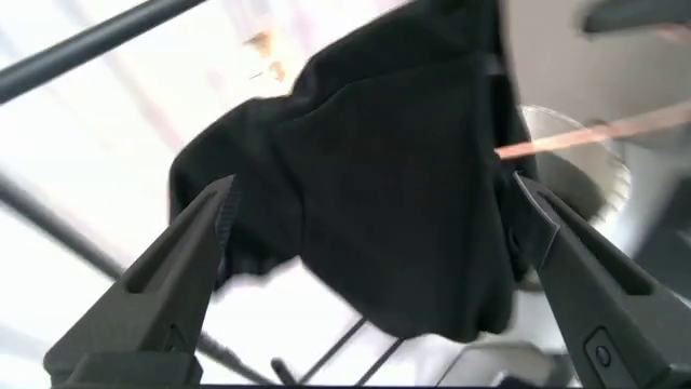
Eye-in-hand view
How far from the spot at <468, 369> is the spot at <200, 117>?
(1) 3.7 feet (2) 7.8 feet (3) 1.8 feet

1

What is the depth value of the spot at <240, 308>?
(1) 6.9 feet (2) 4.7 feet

2

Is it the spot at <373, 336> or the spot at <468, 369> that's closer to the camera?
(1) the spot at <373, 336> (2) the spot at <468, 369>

2

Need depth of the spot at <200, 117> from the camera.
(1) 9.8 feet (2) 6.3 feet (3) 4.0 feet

3

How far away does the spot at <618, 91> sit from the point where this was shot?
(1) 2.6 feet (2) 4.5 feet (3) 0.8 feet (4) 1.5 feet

2

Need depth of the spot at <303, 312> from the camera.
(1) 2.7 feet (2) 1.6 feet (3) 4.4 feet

3

